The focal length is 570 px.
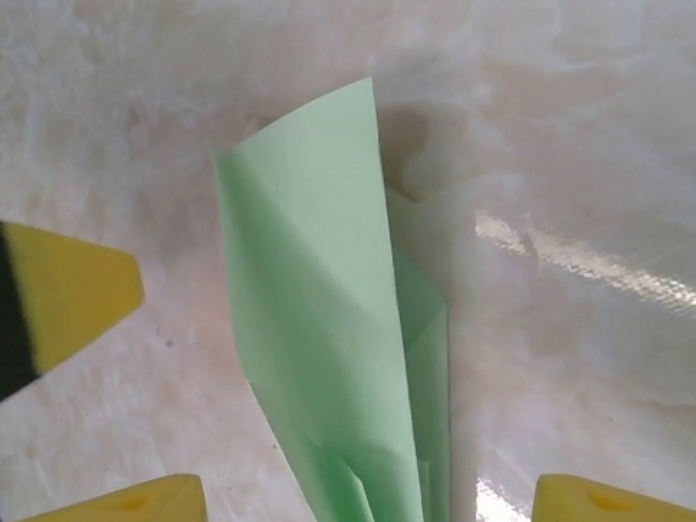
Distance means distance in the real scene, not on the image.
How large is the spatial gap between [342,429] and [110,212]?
0.173 meters

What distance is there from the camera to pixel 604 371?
0.129 m

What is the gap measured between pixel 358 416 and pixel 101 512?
0.326 ft

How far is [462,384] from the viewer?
0.497ft

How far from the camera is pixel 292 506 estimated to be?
7.39 inches

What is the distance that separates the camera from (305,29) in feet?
0.658

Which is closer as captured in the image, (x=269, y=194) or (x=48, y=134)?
(x=269, y=194)

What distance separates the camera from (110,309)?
135mm

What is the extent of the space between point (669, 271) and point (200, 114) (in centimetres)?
18.4

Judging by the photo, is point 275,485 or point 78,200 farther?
point 78,200

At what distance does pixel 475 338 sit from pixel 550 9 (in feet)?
0.285

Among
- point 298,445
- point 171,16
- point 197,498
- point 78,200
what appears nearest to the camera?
point 197,498

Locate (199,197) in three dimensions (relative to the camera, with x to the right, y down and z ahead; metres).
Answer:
(-0.060, -0.025, 0.233)

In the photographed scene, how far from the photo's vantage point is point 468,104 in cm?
15.8

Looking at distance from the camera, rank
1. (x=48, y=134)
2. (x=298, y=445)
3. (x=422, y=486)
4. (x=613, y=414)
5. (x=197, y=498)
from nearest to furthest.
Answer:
(x=197, y=498)
(x=613, y=414)
(x=422, y=486)
(x=298, y=445)
(x=48, y=134)

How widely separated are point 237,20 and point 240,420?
0.153 meters

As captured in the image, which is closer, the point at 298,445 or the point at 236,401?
the point at 298,445

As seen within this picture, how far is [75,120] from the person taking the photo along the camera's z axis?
30.8cm

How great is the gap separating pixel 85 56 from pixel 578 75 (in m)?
0.263

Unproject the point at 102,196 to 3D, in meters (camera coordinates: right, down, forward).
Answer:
(-0.121, -0.032, 0.284)

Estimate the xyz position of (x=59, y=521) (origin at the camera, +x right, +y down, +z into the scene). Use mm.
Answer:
(-38, 34, 73)

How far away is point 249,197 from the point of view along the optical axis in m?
0.207

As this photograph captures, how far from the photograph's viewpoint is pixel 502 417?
0.470 feet
